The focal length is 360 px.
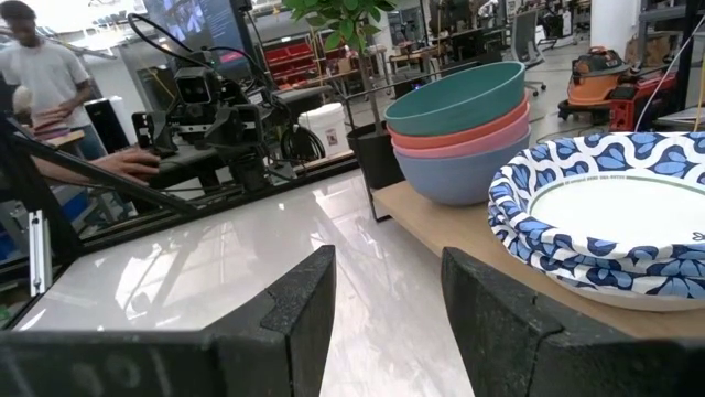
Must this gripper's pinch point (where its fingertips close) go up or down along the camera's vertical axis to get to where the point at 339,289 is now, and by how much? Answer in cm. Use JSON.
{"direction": "down", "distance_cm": 7.6}

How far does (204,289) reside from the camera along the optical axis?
47.1cm

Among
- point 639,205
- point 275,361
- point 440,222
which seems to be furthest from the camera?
point 440,222

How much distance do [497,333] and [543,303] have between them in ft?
0.04

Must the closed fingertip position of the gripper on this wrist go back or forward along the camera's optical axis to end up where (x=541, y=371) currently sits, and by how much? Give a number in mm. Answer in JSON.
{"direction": "back", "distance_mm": 51}

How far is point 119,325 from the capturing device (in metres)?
0.44

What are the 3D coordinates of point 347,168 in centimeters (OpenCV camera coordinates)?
(-1.5, -7.5, 83.0)

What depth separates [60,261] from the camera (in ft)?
2.33

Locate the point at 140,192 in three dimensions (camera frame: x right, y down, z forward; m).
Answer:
(-0.452, -0.017, 0.748)

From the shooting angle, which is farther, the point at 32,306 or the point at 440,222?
the point at 32,306

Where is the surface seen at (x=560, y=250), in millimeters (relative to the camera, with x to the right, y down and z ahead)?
(126, 31, 215)

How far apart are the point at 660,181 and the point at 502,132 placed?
131 mm

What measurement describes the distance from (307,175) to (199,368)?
79.3 centimetres

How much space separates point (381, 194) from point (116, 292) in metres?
0.43

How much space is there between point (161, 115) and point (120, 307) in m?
0.28

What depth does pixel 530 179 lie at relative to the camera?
0.31 metres

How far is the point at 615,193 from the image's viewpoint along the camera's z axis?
0.29 meters

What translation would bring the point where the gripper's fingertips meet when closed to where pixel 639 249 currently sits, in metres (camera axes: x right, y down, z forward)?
(0.138, 0.007, 0.074)

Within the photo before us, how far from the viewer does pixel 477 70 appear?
440 millimetres

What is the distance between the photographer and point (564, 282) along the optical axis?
22.3cm

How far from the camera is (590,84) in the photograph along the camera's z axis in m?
3.15

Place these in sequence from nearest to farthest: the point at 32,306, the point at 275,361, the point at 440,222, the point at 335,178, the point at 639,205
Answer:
the point at 275,361, the point at 639,205, the point at 440,222, the point at 32,306, the point at 335,178

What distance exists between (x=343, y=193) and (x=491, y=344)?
1.983ft

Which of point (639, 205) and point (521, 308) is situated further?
point (639, 205)

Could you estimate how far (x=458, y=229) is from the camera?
357 mm

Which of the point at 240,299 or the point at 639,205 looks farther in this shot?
the point at 240,299

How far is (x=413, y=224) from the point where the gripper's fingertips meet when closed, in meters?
0.28
